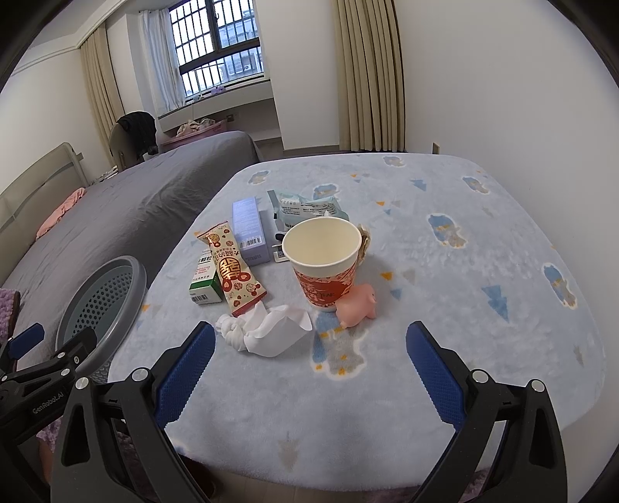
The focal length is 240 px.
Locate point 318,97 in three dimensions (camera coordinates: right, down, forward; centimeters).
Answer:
(5.8, -136.0, 159.4)

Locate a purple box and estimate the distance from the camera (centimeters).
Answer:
(249, 230), 33.0 centimeters

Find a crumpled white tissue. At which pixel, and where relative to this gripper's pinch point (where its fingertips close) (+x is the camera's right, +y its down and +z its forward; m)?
[266, 329], offset (-0.043, 0.024, 0.086)

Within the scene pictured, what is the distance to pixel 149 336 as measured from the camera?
0.250 meters

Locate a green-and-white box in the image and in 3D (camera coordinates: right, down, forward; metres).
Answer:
(204,280), at (-0.130, 0.020, 0.271)

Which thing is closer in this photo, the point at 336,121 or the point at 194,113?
the point at 336,121

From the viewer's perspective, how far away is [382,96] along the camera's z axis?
1399 millimetres

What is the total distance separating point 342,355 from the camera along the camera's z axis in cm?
21.3

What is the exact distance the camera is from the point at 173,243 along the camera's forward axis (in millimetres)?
646

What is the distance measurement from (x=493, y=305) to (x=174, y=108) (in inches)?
125.69

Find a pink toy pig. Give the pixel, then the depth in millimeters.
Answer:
(358, 305), 223 millimeters

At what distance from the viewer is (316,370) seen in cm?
20.6

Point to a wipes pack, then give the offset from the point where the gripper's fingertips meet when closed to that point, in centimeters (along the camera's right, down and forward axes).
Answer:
(309,206), offset (-0.3, -11.1, 17.5)

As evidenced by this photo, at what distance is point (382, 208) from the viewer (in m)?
0.383

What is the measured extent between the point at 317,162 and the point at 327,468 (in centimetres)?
61.2

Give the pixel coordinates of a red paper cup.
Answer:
[323, 263]

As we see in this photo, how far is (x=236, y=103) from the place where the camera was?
6.017ft

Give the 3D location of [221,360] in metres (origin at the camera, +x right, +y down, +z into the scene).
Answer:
(-0.093, 0.100, 0.223)

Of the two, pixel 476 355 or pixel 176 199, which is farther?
pixel 176 199

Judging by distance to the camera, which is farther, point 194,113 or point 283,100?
point 194,113

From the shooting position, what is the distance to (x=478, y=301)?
0.225 meters

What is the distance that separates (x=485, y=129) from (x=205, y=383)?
1.001 metres
